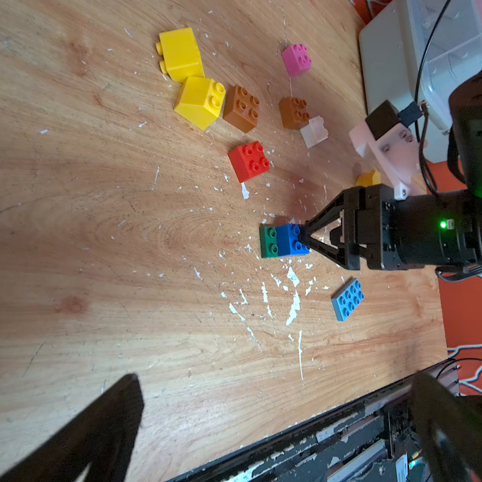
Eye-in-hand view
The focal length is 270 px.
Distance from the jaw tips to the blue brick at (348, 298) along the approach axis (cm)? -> 23.7 centimeters
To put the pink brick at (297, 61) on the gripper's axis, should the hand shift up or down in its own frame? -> up
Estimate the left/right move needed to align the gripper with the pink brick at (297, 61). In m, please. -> right by 0.034 meters
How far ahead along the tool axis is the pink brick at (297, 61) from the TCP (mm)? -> 365 millimeters
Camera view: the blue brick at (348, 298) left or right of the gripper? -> right
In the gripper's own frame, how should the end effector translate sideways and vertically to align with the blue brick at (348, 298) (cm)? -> right by 10.6 centimeters / down by 15.9 centimeters
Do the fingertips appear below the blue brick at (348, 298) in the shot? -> yes
